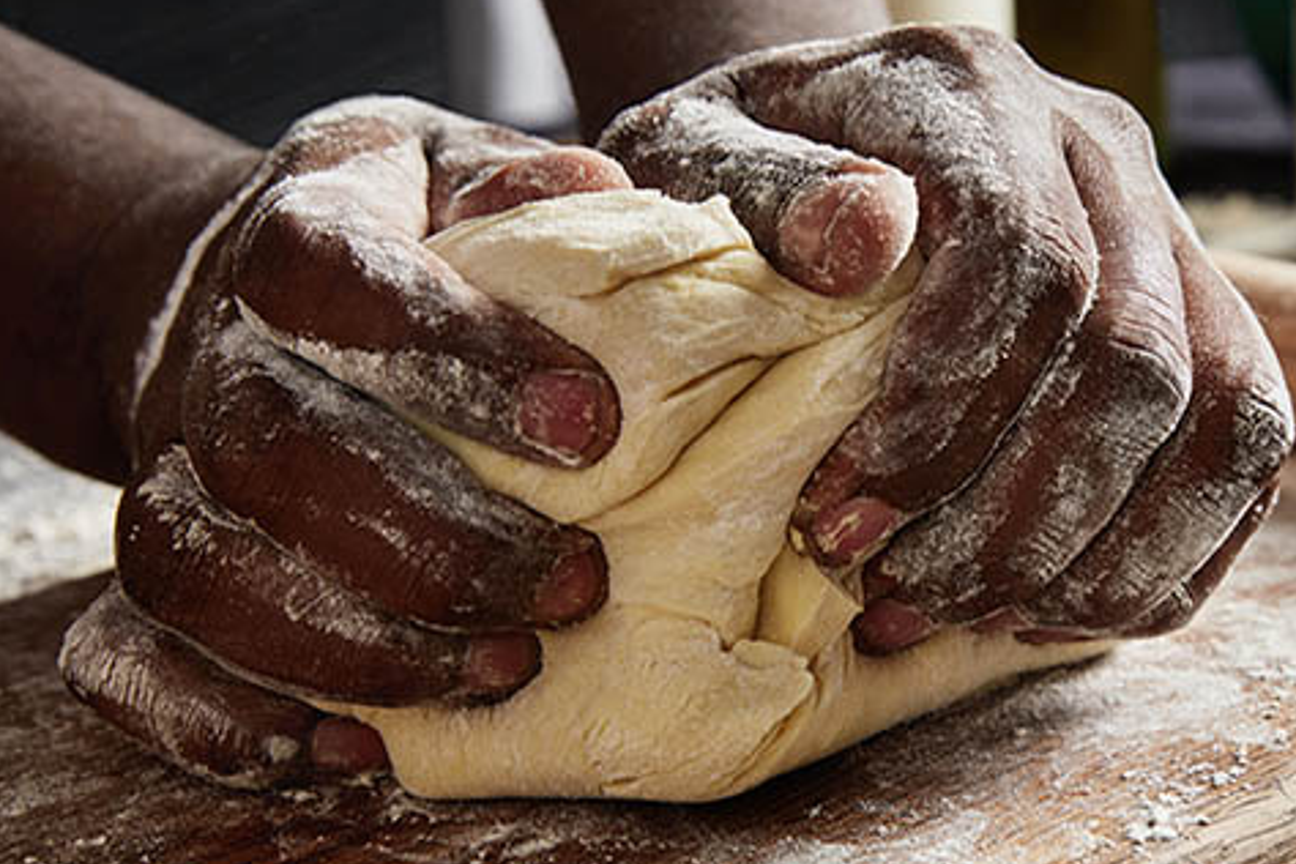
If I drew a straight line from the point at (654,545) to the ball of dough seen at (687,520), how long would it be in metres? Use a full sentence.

The vector from the point at (654,545) to the ball of dough seen at (687,520) has a length of 0.007 metres.

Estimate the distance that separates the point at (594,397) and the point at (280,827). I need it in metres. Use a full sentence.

The distance from the point at (594,397) to the point at (280,827) is 0.095 metres.

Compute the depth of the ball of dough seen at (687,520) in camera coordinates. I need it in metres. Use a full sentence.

Relative to the camera, the ball of dough seen at (687,520) sits at a depth of 0.542 metres.

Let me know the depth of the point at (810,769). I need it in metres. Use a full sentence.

The range from the camera to the point at (810,769) is 0.564 metres.

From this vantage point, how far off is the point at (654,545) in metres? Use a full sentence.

The camera sees the point at (654,545) at a depth of 0.543 metres.

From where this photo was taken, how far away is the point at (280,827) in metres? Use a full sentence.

From where the picture was taken, the point at (280,827) is about 0.544 metres away.

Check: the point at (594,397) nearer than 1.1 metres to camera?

yes

